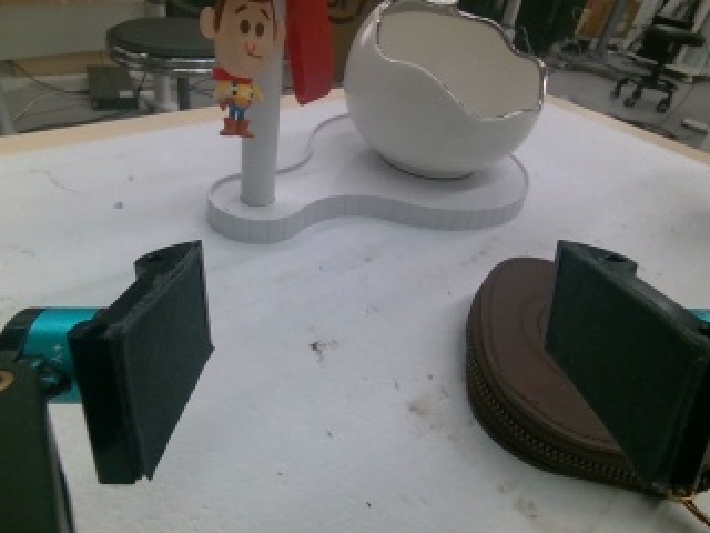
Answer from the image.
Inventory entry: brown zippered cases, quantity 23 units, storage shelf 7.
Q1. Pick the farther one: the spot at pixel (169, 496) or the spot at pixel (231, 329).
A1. The spot at pixel (231, 329).

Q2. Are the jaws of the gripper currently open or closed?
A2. The jaws of the gripper are open, with a wide gap between them.

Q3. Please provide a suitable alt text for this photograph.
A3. A robot gripper faces a white table holding a brown zippered case, a white bowl with a wavy silver rim, and a small cowboy figure hanging by a white post.

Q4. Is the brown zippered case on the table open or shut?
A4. The brown zippered case is shut.

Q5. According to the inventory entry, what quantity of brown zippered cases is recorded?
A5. 23 units

